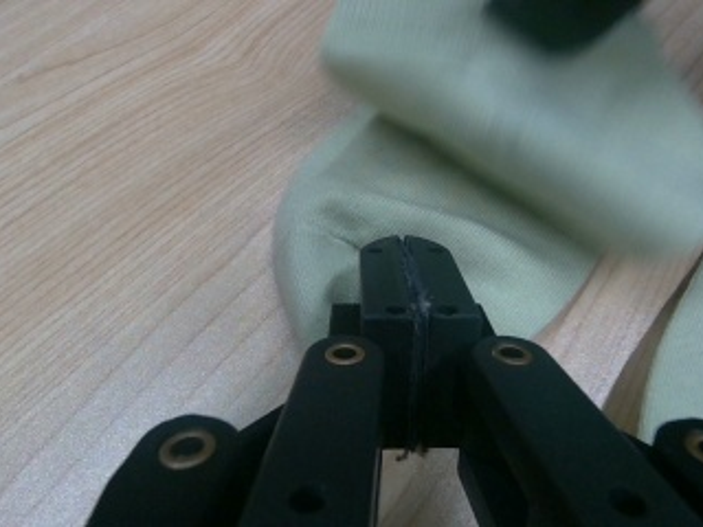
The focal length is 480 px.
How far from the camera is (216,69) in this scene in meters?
0.15

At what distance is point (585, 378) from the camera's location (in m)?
0.10

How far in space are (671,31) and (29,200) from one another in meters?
0.21

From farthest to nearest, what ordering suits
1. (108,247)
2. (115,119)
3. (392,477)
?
(115,119)
(108,247)
(392,477)

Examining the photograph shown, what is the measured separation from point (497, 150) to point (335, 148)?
4.5cm

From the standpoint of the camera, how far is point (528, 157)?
0.292 ft

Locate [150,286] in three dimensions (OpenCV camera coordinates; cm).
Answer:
(-4.9, 0.6, 11.6)

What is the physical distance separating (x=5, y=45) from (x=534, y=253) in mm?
181

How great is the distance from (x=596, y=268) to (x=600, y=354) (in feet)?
0.07

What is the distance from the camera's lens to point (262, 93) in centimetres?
14.7

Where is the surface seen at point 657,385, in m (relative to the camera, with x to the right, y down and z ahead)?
(0.068, 0.027, 0.104)

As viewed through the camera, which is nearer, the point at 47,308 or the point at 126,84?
the point at 47,308

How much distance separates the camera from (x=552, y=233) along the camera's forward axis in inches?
4.07

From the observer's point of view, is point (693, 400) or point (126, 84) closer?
point (693, 400)

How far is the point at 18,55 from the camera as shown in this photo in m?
0.16

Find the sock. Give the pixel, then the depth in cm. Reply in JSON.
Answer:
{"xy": [506, 187], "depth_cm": 10.2}

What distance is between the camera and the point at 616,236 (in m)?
0.11

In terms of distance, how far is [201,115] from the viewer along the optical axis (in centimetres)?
14.3
